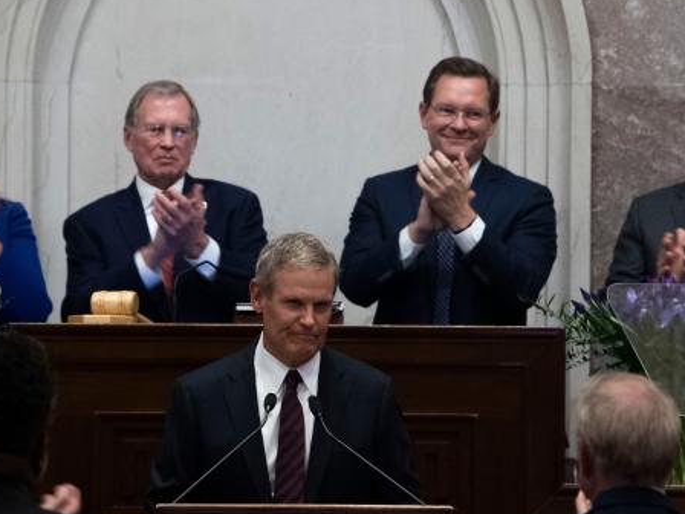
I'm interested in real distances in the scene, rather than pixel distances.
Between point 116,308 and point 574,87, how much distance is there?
4.13 metres

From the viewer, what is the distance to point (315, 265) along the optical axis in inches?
453

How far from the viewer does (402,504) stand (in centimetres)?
1107

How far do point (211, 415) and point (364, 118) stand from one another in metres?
6.09

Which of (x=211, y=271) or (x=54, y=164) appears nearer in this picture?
(x=211, y=271)

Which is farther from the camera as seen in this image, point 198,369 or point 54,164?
point 54,164

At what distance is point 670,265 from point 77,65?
15.7 feet

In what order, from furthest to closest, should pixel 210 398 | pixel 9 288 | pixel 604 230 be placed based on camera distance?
pixel 604 230 > pixel 9 288 > pixel 210 398

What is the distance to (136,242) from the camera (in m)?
14.3

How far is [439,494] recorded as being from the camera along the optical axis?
12.5 meters

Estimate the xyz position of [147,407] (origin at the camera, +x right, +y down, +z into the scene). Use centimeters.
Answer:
(-52, 40, 1251)

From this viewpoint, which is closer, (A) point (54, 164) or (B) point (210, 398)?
(B) point (210, 398)

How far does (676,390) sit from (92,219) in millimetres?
2824

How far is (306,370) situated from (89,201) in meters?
5.69

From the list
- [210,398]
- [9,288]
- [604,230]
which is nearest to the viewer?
[210,398]

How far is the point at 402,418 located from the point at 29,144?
482cm

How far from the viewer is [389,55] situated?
57.3 feet

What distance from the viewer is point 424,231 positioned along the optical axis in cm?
1343

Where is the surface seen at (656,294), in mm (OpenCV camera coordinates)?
(817, 97, 12186)

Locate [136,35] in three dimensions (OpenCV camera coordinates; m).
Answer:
(-0.76, -0.82, 17.39)

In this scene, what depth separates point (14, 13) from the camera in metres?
16.9

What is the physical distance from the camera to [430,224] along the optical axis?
1341 cm

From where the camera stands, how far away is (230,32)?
17394 millimetres
